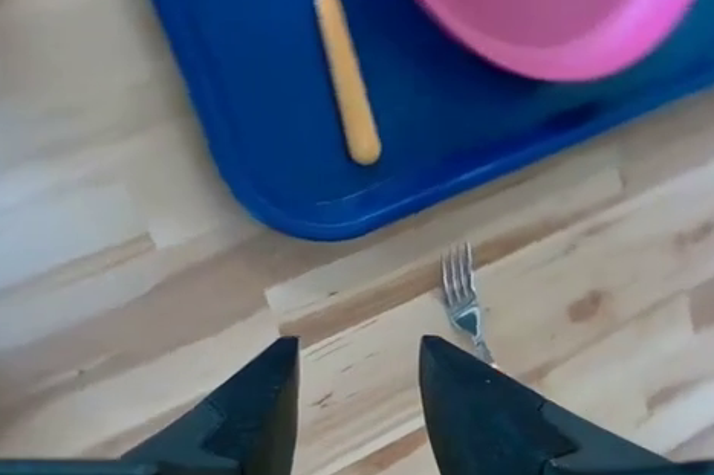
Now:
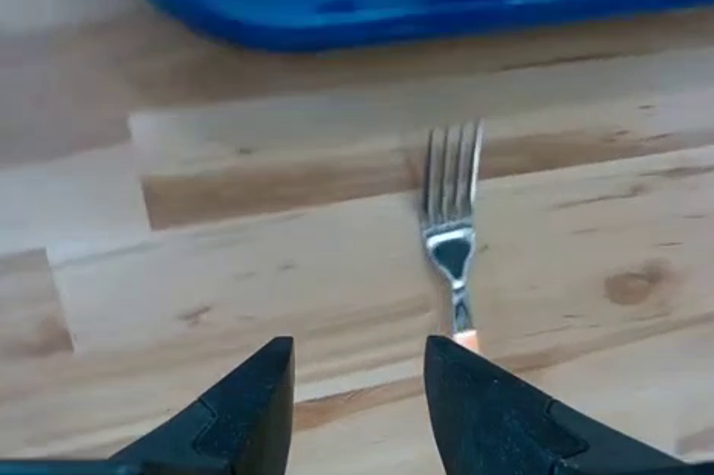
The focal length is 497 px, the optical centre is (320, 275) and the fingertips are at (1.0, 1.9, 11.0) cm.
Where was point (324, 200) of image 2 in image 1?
[385, 309]
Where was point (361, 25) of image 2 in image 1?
[389, 212]
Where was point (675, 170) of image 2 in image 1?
[589, 230]
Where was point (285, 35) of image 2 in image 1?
[344, 230]
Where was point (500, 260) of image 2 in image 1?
[499, 315]
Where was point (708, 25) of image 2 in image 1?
[586, 143]
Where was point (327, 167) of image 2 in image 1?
[384, 288]
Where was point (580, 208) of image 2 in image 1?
[538, 269]
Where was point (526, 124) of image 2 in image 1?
[492, 230]
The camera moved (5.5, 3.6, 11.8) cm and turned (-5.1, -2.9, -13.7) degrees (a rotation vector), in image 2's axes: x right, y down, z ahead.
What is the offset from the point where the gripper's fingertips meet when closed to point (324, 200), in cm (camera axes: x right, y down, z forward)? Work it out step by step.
In image 1: (385, 309)
Lens distortion: small
Without the rotation = (385, 309) rotated by (5.1, 2.9, 13.7) degrees = (406, 283)
Shift in y = 283 − 200 = 83 px
Pixels from centre = 283 − 275 = 8 px
Depth = (focal length × move down − pixels from centre × move ahead) / shift = (497 × 3.6 − 8 × 11.8) / 83 = (1789.2 − 94.4) / 83 = 1694.8 / 83 = 20.4 cm
Right of the camera = (x − centre x) × depth / focal length = (324 − 320) × 20.4 / 497 = 0.2 cm
Down from the camera = (y − centre y) × depth / focal length = (200 − 275) × 20.4 / 497 = -3.1 cm
From the fingertips = (right, down, depth) − fingertips = (0.2, -3.1, 20.4) − (1.0, 1.9, 11.0) = (-0.8, -5.0, 9.4) cm
Would closing now pinch that exact spot? no
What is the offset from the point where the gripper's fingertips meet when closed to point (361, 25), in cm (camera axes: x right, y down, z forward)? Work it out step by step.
In image 1: (389, 212)
Lens distortion: small
Without the rotation = (389, 212) rotated by (5.1, 2.9, 13.7) degrees = (434, 188)
Shift in y = 188 − 25 = 163 px
Pixels from centre = 188 − 275 = -87 px
Depth = (focal length × move down − pixels from centre × move ahead) / shift = (497 × 3.6 − (-87) × 11.8) / 163 = (1789.2 − (-1026.6)) / 163 = 2815.8 / 163 = 17.3 cm
Right of the camera = (x − centre x) × depth / focal length = (361 − 320) × 17.3 / 497 = 1.4 cm
Down from the camera = (y − centre y) × depth / focal length = (25 − 275) × 17.3 / 497 = -8.7 cm
From the fingertips = (right, down, depth) − fingertips = (1.4, -8.7, 17.3) − (1.0, 1.9, 11.0) = (0.4, -10.6, 6.3) cm
Would closing now pinch that exact spot? no
